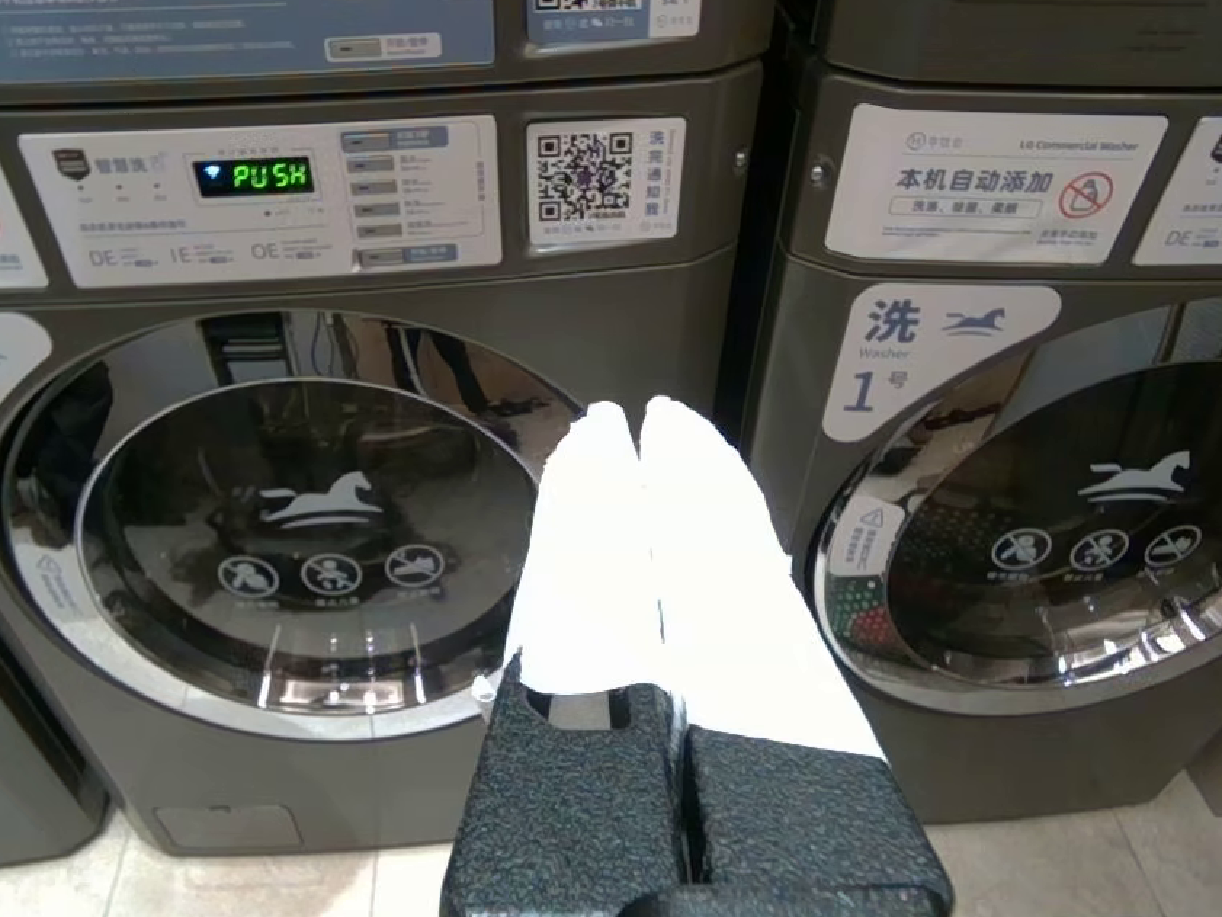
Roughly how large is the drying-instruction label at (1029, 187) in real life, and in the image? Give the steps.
Physical span ≈ 19.4 cm
Edges: (838, 180), (1137, 191)
Span in pixels = √((1137 - 838)² + (191 - 180)²) = 299 px
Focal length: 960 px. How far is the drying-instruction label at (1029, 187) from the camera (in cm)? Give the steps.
Depth = focal length · physical span / span in pixels = 960 · 19.4 / 299 = 62.3 cm
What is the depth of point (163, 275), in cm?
62.3
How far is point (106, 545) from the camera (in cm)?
81.4
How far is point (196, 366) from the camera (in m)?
0.690
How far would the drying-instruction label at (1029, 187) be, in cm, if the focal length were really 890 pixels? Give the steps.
Depth = focal length · physical span / span in pixels = 890 · 19.4 / 299 = 57.7 cm
